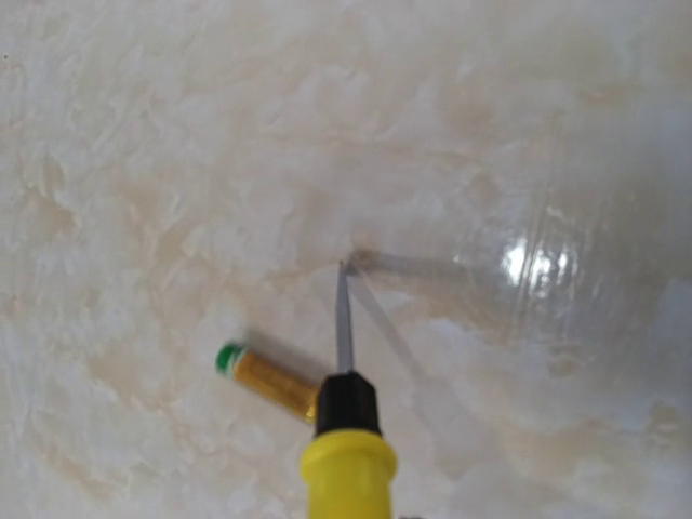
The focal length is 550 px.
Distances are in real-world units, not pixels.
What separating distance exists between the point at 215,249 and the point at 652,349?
13.8 cm

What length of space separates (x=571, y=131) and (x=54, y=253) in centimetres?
22.3

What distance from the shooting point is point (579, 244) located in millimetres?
130

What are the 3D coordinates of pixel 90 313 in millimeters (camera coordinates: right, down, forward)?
(-107, 23, 222)

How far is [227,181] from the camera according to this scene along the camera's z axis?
0.190 metres

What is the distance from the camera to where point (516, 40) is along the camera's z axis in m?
0.143

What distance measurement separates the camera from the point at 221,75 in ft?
0.646

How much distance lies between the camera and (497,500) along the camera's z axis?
0.133 metres

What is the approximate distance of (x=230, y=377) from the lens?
18.0 centimetres

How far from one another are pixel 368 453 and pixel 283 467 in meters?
0.075

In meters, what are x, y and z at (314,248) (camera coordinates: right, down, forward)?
(-0.008, -0.004, 0.169)

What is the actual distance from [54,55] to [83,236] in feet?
0.363

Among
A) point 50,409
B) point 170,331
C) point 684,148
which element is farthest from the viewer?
point 50,409

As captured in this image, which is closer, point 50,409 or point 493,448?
point 493,448

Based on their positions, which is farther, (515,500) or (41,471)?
(41,471)

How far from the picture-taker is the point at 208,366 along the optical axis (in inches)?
7.32

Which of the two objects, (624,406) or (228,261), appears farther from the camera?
(228,261)

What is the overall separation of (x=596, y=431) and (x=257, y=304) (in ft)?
0.352

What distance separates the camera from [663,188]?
121 millimetres

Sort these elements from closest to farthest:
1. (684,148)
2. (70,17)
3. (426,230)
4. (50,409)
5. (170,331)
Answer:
(684,148) → (426,230) → (170,331) → (50,409) → (70,17)

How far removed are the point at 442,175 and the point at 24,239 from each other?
217mm

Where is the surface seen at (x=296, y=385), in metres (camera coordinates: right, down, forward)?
(-0.013, 0.038, 0.166)

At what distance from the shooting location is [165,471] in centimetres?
19.2
